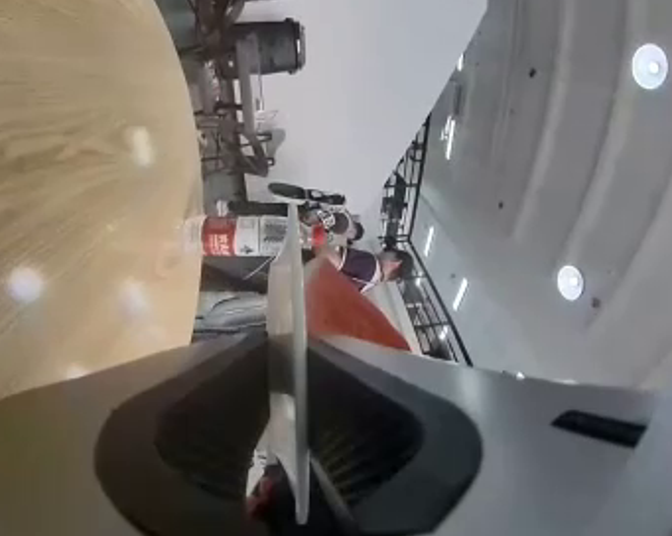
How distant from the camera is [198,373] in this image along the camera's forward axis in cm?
8.0

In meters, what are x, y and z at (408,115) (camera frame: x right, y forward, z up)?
(1.015, 3.540, 1.932)

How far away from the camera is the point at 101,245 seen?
0.215 meters

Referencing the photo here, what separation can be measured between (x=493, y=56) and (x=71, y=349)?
22.137 ft

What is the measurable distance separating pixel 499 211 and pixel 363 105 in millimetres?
3703

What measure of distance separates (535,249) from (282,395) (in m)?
5.951

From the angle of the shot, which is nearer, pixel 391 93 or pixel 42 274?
pixel 42 274

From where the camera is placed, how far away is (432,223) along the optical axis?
645.9 cm

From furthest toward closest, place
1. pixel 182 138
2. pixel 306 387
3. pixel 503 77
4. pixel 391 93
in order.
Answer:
pixel 503 77 > pixel 391 93 > pixel 182 138 > pixel 306 387

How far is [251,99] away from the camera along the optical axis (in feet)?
4.864

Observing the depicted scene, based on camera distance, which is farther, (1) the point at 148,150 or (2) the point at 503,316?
(2) the point at 503,316

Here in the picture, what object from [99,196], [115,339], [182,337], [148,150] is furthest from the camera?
[182,337]

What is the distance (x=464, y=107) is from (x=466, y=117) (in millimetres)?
210

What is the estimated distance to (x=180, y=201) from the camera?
386mm

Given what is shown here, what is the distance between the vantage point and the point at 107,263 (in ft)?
0.744

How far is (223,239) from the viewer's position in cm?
40.3

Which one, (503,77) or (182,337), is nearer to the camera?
(182,337)

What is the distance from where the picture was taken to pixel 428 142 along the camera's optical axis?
5649mm

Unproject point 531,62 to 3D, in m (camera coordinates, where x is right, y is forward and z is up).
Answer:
(3.560, 3.994, 3.252)

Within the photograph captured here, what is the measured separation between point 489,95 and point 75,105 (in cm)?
661.4

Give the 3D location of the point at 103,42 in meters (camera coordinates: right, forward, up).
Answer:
(-0.204, 0.162, 0.191)

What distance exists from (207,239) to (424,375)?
1.264 feet

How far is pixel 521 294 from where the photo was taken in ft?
16.832
